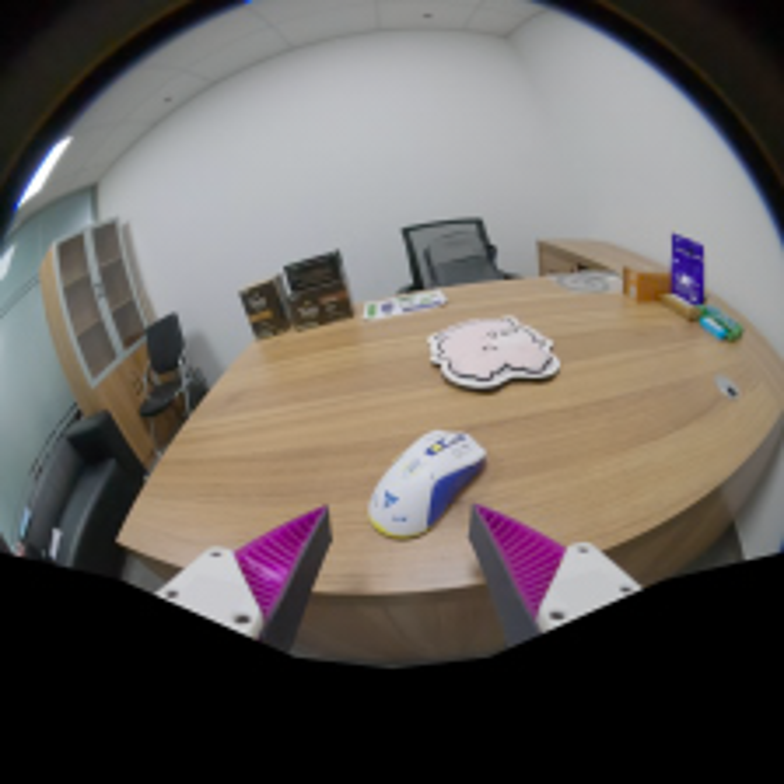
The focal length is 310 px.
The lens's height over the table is 9 inches.
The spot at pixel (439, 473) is 1 inch above the table.
